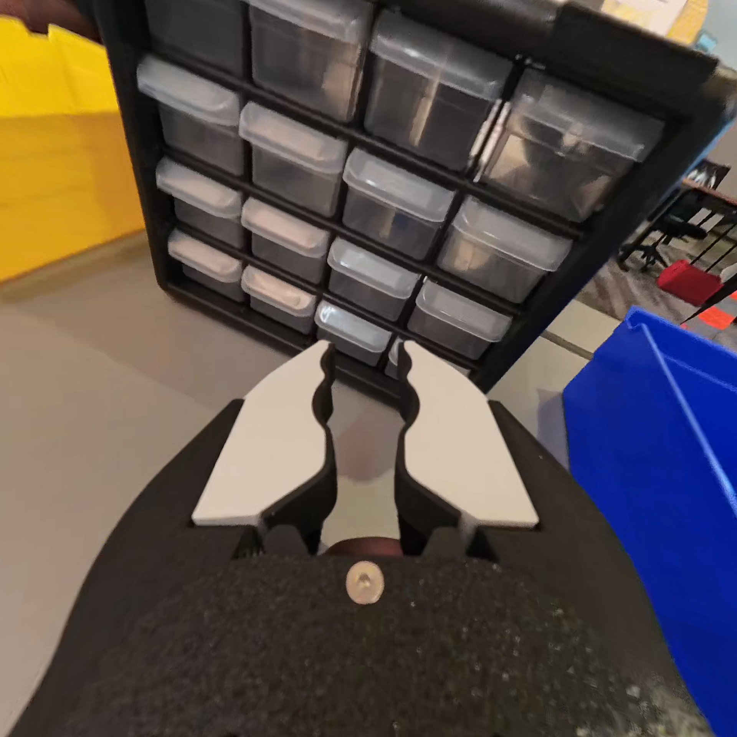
Between the black cabinet at (131, 131) and the spot at (172, 2), the lens is nearest to the spot at (172, 2).
In camera coordinates, the blue bin at (658, 458) has a depth of 18 centimeters.
The additional distance from the camera to the spot at (518, 161), beyond the spot at (154, 604), is 9 centimeters.
Of the spot at (590, 170) and the yellow bin at (60, 159), the shallower in depth is the spot at (590, 170).
From the blue bin at (658, 458) to the yellow bin at (60, 159) it is 43 centimeters.
Taking depth into account, the spot at (233, 235) and the black cabinet at (131, 131) are 7 centimeters apart.
